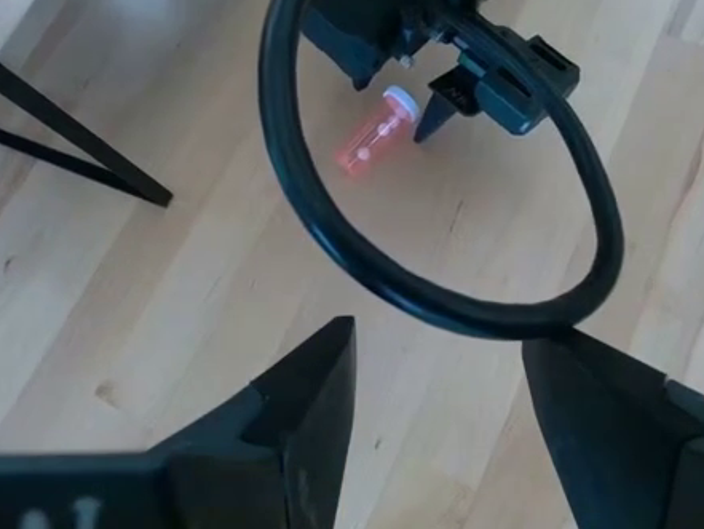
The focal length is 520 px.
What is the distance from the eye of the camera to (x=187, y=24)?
40.8cm

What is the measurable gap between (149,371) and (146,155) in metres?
0.153

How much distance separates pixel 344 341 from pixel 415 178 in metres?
0.256

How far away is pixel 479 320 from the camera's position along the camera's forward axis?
0.083 meters

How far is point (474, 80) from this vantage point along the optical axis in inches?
10.29

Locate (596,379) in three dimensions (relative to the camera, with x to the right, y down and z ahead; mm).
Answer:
(36, 17, 73)

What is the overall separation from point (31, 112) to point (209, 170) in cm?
12.4

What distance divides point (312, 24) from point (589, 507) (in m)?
0.219

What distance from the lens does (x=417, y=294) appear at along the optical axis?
0.267 feet

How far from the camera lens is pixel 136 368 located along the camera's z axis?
0.335 meters

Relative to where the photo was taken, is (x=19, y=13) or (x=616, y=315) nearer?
(x=19, y=13)

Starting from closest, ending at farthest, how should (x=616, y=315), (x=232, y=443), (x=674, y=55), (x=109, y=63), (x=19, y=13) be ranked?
1. (x=232, y=443)
2. (x=19, y=13)
3. (x=616, y=315)
4. (x=674, y=55)
5. (x=109, y=63)

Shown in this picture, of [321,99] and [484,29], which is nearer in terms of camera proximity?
[484,29]

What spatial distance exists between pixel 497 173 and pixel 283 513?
0.297 meters

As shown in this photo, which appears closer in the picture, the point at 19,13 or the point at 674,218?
the point at 19,13

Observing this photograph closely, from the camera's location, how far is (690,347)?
0.897 feet

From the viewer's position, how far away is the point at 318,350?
0.088 metres

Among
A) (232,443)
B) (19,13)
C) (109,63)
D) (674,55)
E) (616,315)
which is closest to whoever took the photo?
(232,443)

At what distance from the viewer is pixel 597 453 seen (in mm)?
73

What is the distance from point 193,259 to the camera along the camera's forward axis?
0.349 metres

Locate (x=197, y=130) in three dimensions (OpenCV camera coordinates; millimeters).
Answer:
(-110, -96, 378)

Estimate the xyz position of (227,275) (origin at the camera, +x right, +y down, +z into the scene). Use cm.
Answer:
(-7.9, 0.7, 34.1)

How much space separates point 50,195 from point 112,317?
0.362 feet
